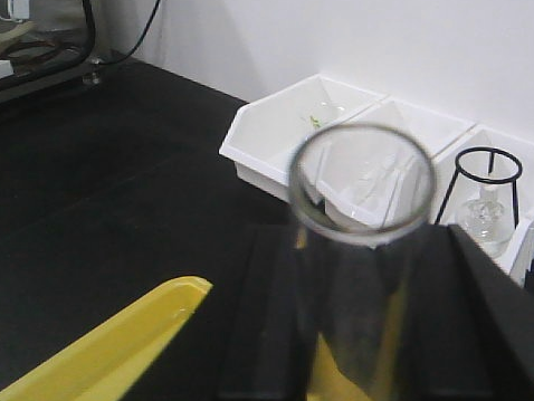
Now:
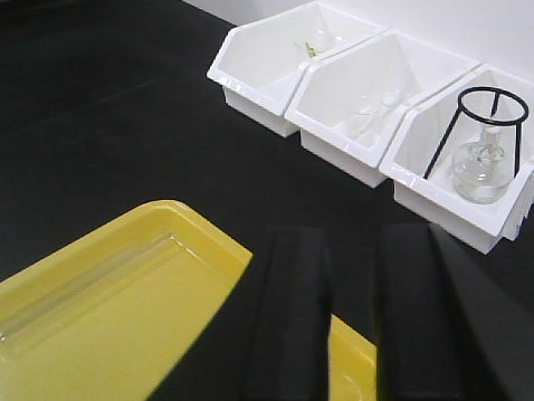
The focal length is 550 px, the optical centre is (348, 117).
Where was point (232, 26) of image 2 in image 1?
[241, 102]
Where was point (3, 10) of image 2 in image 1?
[25, 102]
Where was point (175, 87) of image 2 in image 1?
[190, 165]
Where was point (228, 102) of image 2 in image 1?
[239, 175]
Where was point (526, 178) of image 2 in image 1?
[525, 232]
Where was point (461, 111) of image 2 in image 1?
[459, 172]
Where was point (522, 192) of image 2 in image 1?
[522, 246]
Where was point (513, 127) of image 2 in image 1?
[509, 185]
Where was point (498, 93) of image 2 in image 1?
[493, 152]
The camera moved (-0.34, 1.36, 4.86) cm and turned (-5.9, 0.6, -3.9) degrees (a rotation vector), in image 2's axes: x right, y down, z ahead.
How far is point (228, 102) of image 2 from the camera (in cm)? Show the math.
In image 1: (239, 175)
Lens distortion: small
Without the rotation = (239, 175) rotated by (5.9, -0.6, 3.9) degrees = (232, 111)
Parallax in y = 111 − 102 = 9 px, too small to triangulate
Depth by eye ≈ 82.6 cm
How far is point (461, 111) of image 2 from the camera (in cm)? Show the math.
In image 1: (459, 172)
Lens distortion: small
Without the rotation = (459, 172) rotated by (5.9, -0.6, 3.9) degrees = (450, 122)
Parallax in x = 450 − 461 = -11 px
Pixels from centre = 450 − 348 = 102 px
Depth = (focal length × move right − pixels from centre × move ahead) ÷ parallax = (550 × (-0.34) − 102 × 4.86) ÷ (-11) = (-187 − 495.72) ÷ (-11) = -682.72 ÷ (-11) = 62.1 cm
